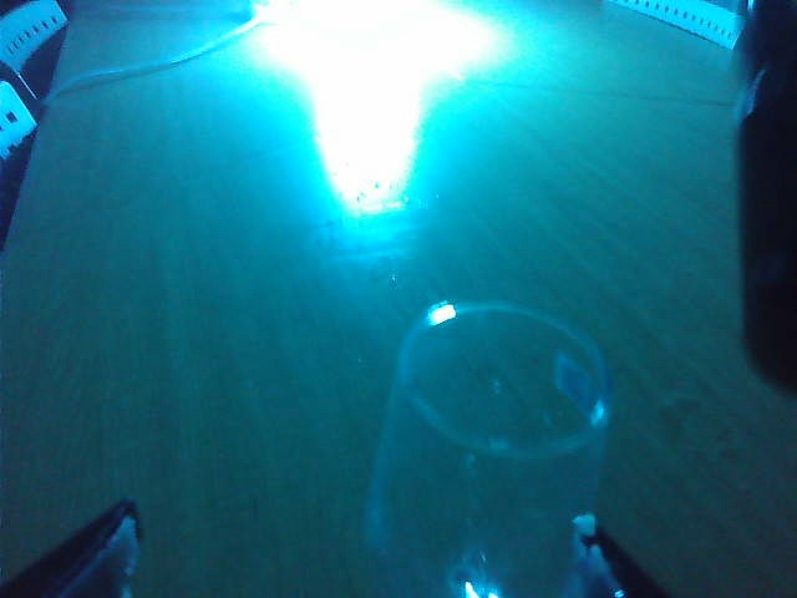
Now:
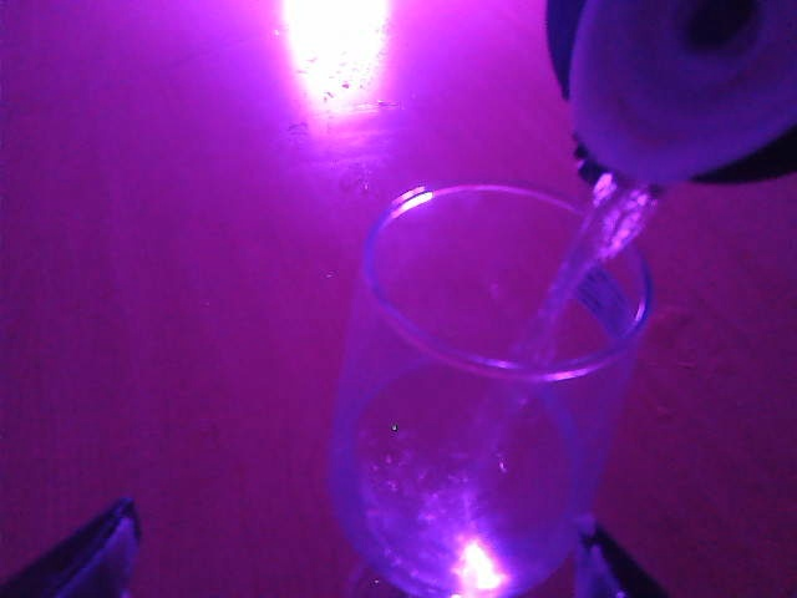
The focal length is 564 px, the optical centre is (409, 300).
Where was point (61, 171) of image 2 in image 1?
[124, 263]
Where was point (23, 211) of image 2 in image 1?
[89, 298]
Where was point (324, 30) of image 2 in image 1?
[358, 137]
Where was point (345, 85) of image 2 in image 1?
[376, 186]
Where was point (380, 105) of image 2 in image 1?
[407, 204]
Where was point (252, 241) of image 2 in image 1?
[291, 327]
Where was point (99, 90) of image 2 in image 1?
[159, 190]
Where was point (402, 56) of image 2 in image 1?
[428, 160]
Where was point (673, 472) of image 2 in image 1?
[681, 554]
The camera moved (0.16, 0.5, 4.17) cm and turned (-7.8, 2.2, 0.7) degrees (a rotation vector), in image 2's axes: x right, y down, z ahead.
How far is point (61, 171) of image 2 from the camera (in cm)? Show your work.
Match in image 1: (124, 263)
Lens distortion: small
Corrected for the turn = (124, 263) rotated by (7.8, -2.2, -0.7) degrees = (90, 187)
Disparity in x = 90 − 61 = 29 px
Pixels from centre = 90 − 409 = -319 px
Depth = (focal length × move right − pixels from centre × move ahead) / disparity = (564 × 0.16 − (-319) × 4.17) / 29 = (90.24 − (-1330.23)) / 29 = 1420.47 / 29 = 49.0 cm
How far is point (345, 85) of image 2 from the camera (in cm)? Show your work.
Match in image 1: (376, 186)
Lens distortion: small
Corrected for the turn = (376, 186) rotated by (7.8, -2.2, -0.7) degrees = (351, 103)
Disparity in y = 103 − 85 = 18 px
Pixels from centre = 103 − 300 = -197 px
Depth = (focal length × move down − pixels from centre × move ahead) / disparity = (564 × 0.5 − (-197) × 4.17) / 18 = (282 − (-821.49)) / 18 = 1103.49 / 18 = 61.3 cm
